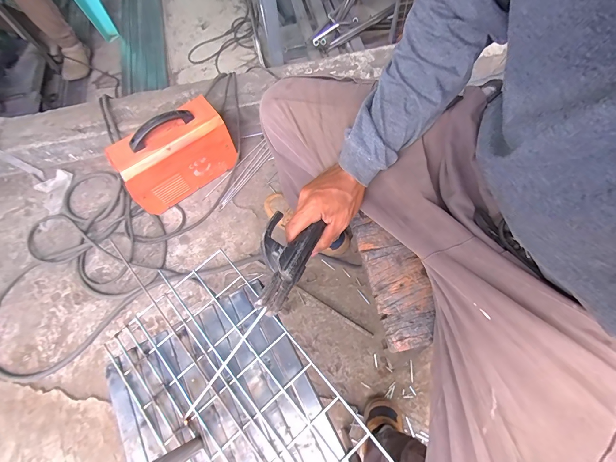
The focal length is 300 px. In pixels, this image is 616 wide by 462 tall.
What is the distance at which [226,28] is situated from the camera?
1710 millimetres

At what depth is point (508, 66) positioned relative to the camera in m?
0.28

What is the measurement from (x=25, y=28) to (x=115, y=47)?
36.1 centimetres

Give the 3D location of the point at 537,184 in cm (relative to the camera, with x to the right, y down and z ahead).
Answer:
(20.5, -4.2, 26.7)

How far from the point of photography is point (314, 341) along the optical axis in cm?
80.9

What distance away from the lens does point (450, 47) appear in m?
0.33

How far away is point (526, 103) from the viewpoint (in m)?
0.28

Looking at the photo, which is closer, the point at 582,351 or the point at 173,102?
the point at 582,351

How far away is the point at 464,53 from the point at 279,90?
0.841 ft

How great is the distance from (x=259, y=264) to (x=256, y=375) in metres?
0.47

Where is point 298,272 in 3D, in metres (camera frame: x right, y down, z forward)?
(-0.011, 0.050, 0.357)

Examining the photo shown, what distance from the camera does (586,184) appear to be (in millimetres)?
218

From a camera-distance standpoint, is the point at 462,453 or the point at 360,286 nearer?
the point at 462,453

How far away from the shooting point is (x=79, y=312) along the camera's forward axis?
867mm

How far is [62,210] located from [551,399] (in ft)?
4.16

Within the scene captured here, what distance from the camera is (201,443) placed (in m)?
0.39

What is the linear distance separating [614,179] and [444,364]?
0.833 ft

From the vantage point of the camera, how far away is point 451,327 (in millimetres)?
353

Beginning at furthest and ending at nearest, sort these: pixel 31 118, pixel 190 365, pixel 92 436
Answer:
1. pixel 31 118
2. pixel 92 436
3. pixel 190 365

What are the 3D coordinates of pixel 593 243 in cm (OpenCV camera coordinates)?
(19.8, 0.8, 20.8)

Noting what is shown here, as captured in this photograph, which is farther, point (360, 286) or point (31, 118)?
point (31, 118)

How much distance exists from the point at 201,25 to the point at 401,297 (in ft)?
6.40

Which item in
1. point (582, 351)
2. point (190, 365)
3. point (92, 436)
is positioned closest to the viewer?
point (582, 351)
